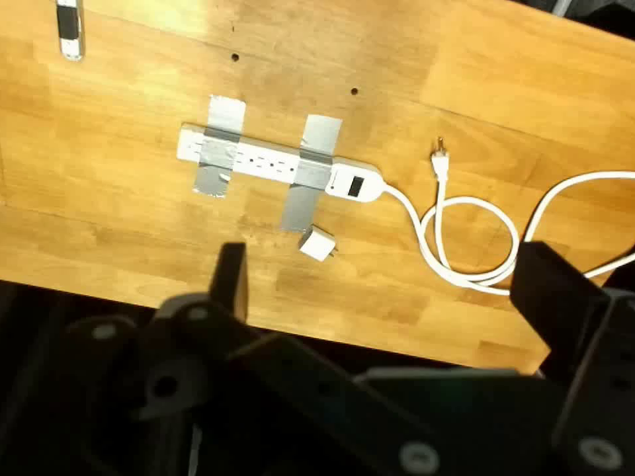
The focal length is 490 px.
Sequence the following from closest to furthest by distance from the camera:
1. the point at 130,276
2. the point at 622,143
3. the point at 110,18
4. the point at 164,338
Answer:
the point at 164,338, the point at 110,18, the point at 622,143, the point at 130,276

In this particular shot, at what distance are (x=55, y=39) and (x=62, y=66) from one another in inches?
1.28

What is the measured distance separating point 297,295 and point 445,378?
0.742 m

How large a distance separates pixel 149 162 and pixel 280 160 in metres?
0.194

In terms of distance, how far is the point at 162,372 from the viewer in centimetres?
11.0

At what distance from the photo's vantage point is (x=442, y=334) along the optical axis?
2.898 feet

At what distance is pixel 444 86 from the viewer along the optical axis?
25.89 inches

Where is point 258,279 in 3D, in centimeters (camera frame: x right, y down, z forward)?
(-9.9, 7.0, 81.2)

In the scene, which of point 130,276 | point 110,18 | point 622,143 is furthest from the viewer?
point 130,276

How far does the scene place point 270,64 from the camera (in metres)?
0.635

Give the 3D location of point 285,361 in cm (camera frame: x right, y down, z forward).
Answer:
(-0.6, 2.3, 8.8)

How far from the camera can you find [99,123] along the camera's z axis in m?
0.670

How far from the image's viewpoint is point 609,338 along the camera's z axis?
9.9 cm

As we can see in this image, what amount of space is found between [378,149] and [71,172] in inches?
17.78

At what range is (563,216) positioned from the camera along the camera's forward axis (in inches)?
30.29

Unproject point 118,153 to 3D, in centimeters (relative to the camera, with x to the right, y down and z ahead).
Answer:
(-28.8, -12.2, 69.4)

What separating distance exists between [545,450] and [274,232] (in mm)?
699

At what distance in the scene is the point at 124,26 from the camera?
60.7 cm

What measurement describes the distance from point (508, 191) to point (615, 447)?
0.723 metres

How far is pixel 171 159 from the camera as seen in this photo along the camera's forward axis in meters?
0.700

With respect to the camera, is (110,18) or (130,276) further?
(130,276)

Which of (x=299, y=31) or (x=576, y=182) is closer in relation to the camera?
(x=299, y=31)

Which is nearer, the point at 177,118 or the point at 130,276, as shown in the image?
the point at 177,118
